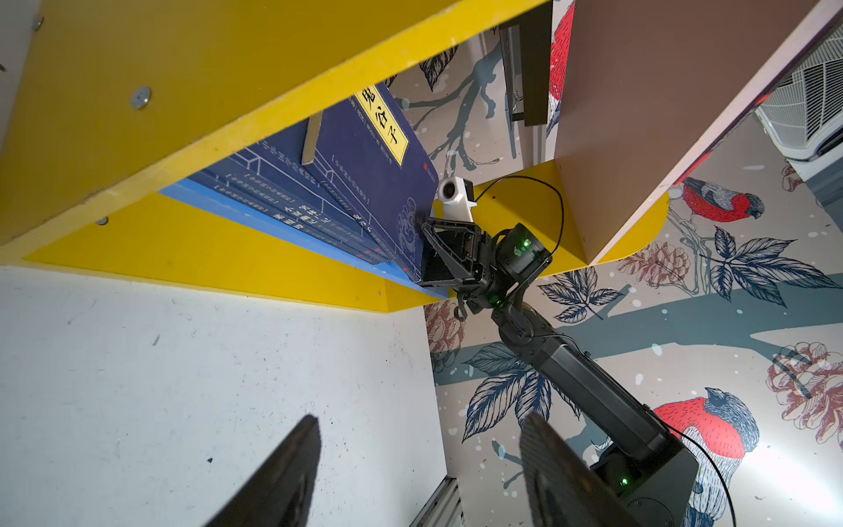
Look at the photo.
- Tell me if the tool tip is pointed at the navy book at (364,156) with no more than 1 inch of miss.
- Nope.
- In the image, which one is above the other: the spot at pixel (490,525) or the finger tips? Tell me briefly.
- The finger tips appear above the spot at pixel (490,525) in the image.
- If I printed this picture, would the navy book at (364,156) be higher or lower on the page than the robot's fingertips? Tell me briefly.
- In the picture, the navy book at (364,156) appears higher than the robot's fingertips.
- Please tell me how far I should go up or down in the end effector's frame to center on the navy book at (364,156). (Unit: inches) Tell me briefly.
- Shift 1.9 inches up.
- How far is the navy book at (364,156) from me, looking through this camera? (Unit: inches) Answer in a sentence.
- Measured from the camera, the navy book at (364,156) is 9.4 inches away.
